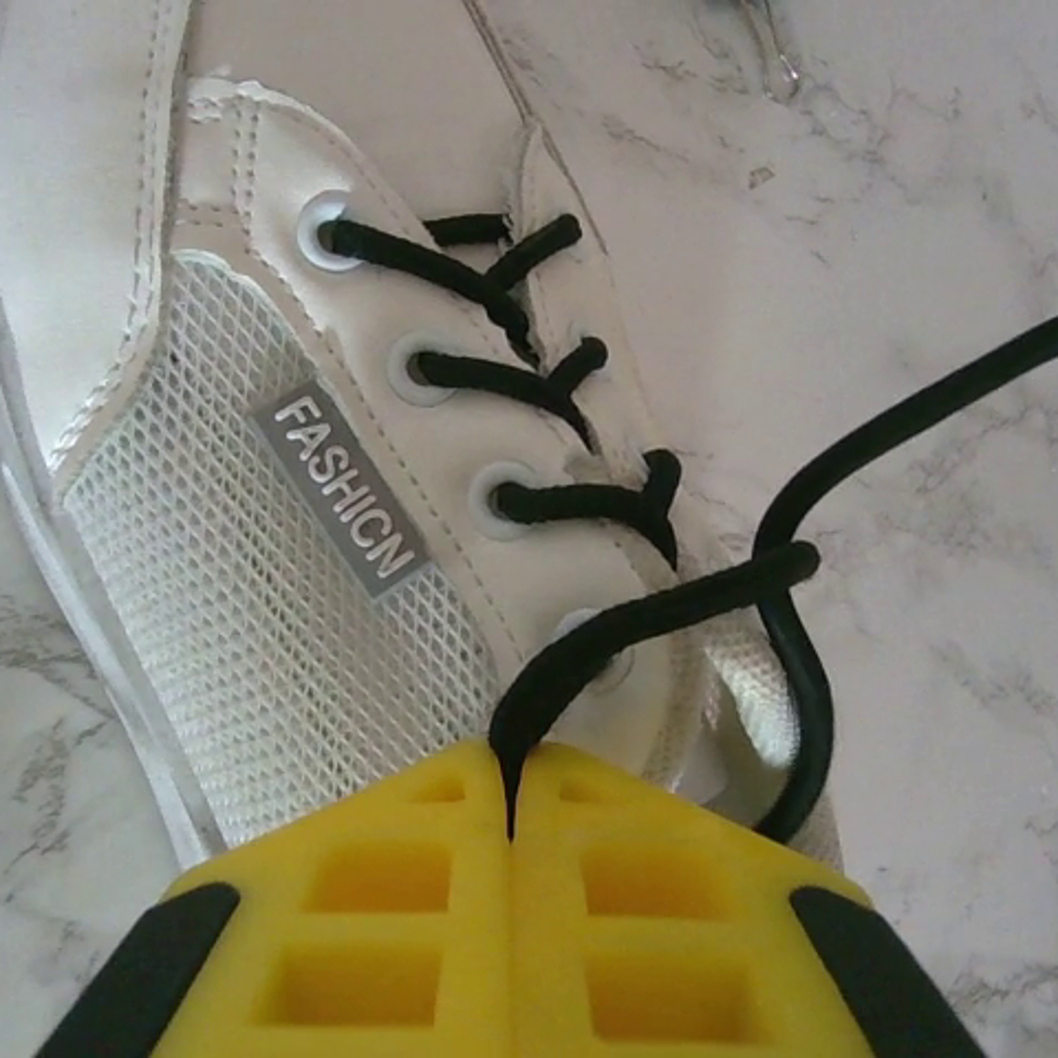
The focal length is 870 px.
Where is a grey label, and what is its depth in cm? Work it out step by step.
Pixel: (311, 439)
Edge pixels: (282, 394), (403, 579)
Span in pixels = √((403 - 282)² + (579 - 394)²) = 221 px
Real span ≈ 2.6 cm
Distance from the camera = focal length · real span / span in pixels = 870 · 2.6 / 221 = 10.2 cm
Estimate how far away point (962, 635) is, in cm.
29.1
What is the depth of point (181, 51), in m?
0.103
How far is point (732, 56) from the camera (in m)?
0.252
